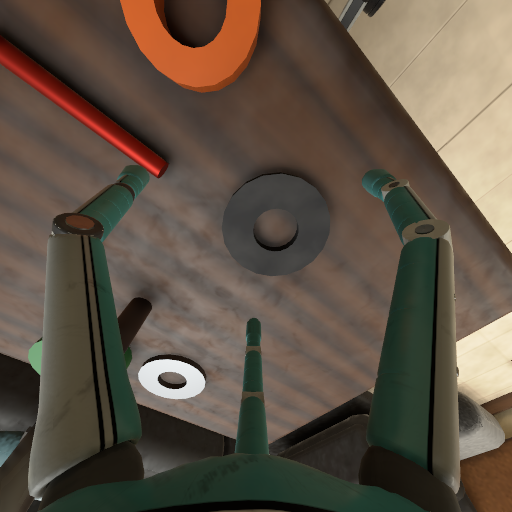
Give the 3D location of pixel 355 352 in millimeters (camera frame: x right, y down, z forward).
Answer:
(142, 138, 303)

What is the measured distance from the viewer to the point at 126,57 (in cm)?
15.2

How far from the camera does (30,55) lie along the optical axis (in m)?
0.151

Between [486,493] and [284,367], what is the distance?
260.1 cm

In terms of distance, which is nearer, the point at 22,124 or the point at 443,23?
the point at 22,124

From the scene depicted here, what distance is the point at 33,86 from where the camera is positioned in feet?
0.487

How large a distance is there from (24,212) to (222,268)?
19.7 centimetres

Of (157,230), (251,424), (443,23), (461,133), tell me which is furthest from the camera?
(461,133)

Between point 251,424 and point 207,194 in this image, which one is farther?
point 207,194

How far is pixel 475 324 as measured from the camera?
0.908 ft

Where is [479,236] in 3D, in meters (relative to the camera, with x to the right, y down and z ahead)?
(0.229, -0.020, 0.218)

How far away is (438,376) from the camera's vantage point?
0.044 m

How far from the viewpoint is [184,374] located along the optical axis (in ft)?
1.028

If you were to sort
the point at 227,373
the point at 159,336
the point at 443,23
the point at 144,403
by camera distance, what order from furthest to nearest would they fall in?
the point at 443,23
the point at 144,403
the point at 227,373
the point at 159,336

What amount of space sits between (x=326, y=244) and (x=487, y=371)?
2411mm

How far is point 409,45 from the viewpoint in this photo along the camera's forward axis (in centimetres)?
75.6

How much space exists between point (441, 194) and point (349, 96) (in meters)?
0.125

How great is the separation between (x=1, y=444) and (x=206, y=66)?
1.667m

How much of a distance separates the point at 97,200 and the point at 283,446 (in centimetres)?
263.8

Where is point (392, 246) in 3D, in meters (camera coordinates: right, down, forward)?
(0.143, -0.010, 0.223)

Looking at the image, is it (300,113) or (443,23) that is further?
(443,23)

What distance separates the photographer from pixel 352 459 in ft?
4.214

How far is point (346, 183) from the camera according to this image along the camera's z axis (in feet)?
0.632
